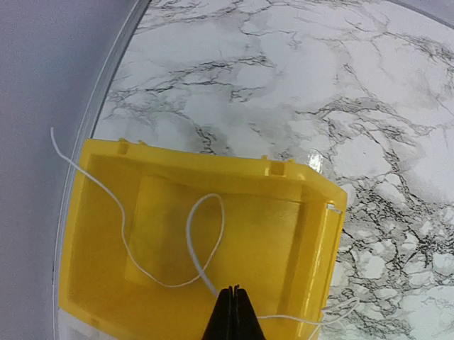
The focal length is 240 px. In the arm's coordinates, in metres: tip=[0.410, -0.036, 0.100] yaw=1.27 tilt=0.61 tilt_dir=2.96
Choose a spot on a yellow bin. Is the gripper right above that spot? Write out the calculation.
Yellow bin: pixel (286, 210)
Spot straight below the gripper: (244, 260)
Gap right in the image ≈ 0.035 m
Gap up in the image ≈ 0.040 m
Image right, in the arm's axes = (cos(yaw), sin(yaw)) = (cos(1.27), sin(1.27)) = (0.296, 0.955)
Image up, in the arm's axes = (-sin(yaw), cos(yaw)) = (-0.955, 0.296)
Move = gap right × image right + gap up × image up = 0.035 × (0.296, 0.955) + 0.040 × (-0.955, 0.296) = (-0.028, 0.045) m
Target = tip + move = (0.410, -0.036) + (-0.028, 0.045) = (0.382, 0.009) m
Distance to move = √((-0.028)² + 0.045²) = 0.053 m
Lined up (within 0.02 m)? 0.053 ≥ 0.02, so no
